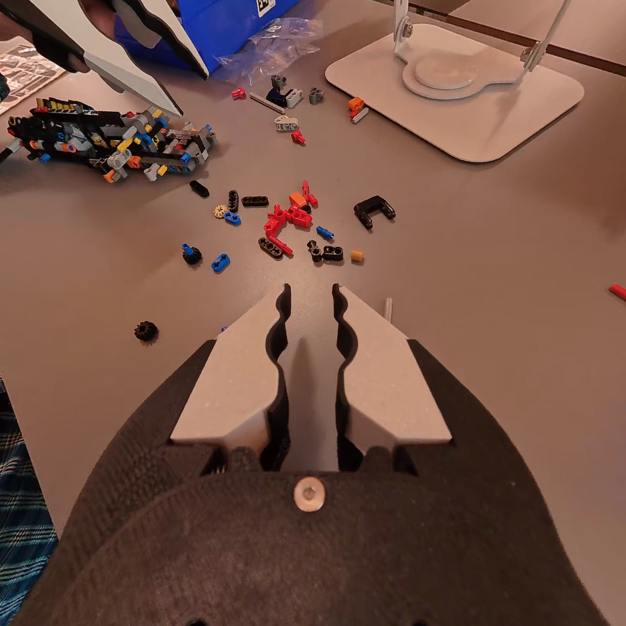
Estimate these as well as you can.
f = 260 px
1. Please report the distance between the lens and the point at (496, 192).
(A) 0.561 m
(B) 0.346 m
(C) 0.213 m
C
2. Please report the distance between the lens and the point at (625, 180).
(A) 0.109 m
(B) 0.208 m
B
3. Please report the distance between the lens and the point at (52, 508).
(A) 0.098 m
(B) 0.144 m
B
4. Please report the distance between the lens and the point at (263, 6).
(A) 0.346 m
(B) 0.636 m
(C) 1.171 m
A
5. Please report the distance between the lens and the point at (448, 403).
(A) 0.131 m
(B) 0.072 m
B
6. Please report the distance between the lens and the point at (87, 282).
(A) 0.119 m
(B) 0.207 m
B
